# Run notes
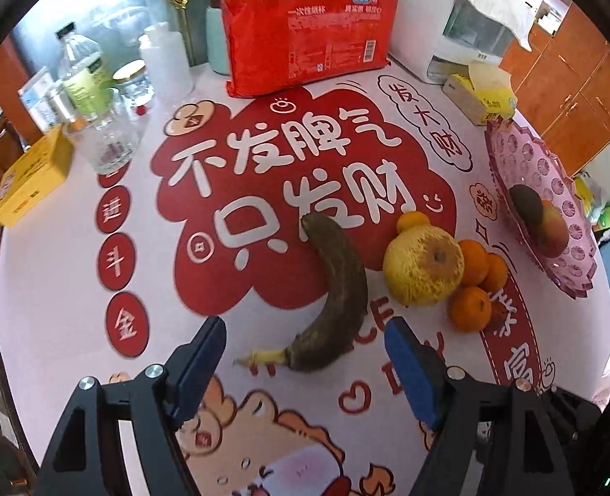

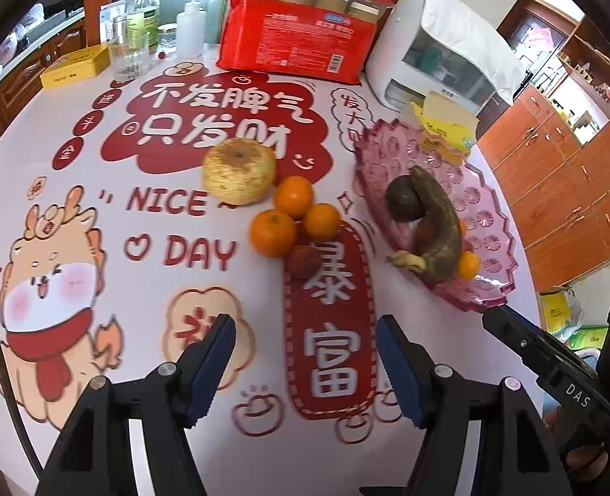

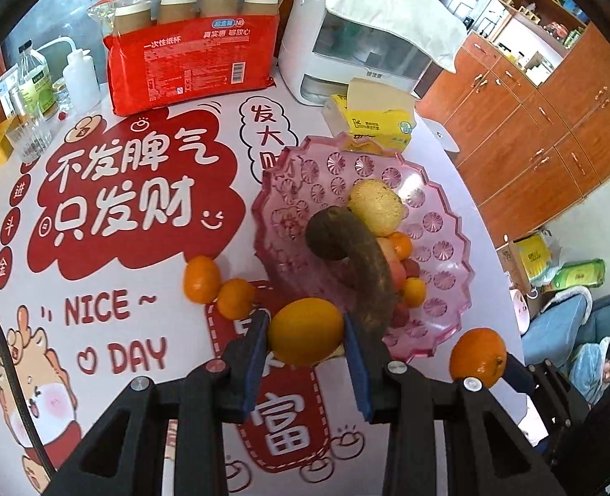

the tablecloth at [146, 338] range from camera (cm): 21
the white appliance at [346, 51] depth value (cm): 32
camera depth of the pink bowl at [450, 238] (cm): 31
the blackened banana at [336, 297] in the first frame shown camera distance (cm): 19
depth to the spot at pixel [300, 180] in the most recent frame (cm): 29
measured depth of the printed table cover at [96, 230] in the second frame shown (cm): 20
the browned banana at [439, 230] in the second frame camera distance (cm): 22
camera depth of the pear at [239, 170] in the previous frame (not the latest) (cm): 22
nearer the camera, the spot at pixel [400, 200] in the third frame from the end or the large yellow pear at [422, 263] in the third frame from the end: large yellow pear at [422, 263] in the third frame from the end
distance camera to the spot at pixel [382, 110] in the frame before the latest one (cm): 45
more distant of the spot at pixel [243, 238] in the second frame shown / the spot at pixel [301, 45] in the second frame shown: spot at pixel [301, 45] in the second frame shown
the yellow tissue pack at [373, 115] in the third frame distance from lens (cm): 37
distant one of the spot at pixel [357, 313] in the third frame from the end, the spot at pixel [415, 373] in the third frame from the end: spot at pixel [357, 313] in the third frame from the end
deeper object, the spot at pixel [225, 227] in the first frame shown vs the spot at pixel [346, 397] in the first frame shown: spot at pixel [225, 227] in the first frame shown
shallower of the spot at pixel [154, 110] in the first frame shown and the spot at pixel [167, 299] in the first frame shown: spot at pixel [167, 299] in the first frame shown
